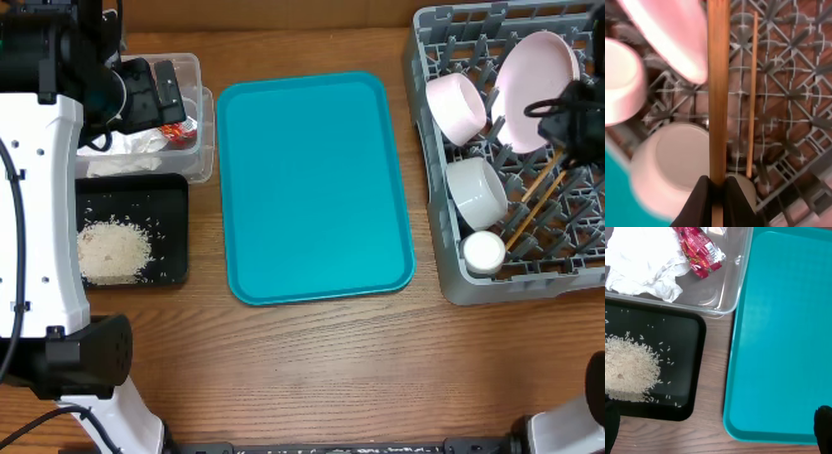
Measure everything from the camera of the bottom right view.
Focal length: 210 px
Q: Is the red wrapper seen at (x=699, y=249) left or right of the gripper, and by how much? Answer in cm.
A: left by 3.1 cm
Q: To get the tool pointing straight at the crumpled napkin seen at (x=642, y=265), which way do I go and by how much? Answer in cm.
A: left by 12.3 cm, then up by 3.7 cm
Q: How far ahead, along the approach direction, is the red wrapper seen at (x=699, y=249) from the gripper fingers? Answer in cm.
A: roughly 29.8 cm
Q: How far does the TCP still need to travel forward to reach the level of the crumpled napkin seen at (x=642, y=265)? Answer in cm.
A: roughly 28.1 cm
